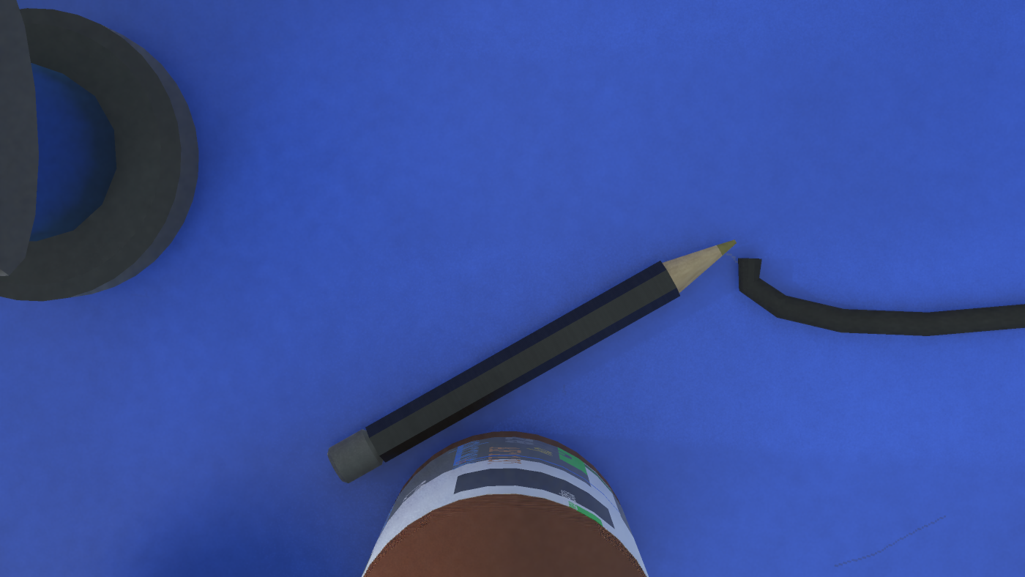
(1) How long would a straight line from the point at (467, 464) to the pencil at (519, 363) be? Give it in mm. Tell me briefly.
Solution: The distance is about 58 mm.
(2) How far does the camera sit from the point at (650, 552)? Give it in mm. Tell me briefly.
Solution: The depth is 512 mm.
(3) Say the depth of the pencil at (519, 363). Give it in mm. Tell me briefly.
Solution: Roughly 501 mm.
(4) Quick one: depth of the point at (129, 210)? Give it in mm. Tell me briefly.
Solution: That's 475 mm.
